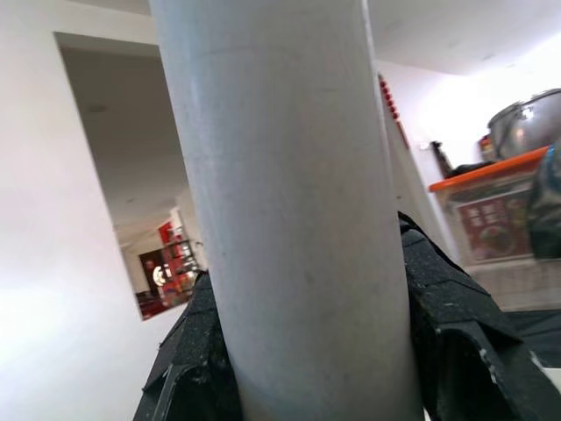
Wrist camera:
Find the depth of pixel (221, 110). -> 53 mm
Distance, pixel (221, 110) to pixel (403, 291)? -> 42 mm
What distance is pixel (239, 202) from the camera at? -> 54 mm
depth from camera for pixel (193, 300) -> 71 mm
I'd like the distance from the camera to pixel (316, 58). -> 53 mm
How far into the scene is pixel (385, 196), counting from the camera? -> 59 mm
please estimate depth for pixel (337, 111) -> 54 mm
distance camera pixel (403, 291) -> 61 mm
